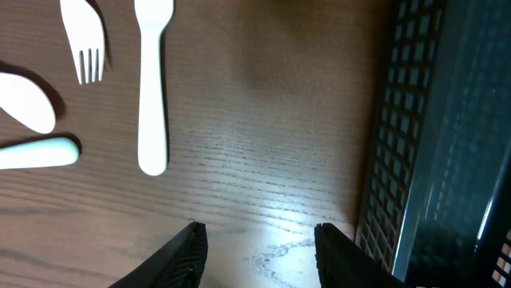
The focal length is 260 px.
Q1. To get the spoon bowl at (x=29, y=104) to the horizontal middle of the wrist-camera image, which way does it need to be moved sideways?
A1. right

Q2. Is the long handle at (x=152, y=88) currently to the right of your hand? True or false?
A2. False.

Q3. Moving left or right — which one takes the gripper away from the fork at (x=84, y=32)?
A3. right

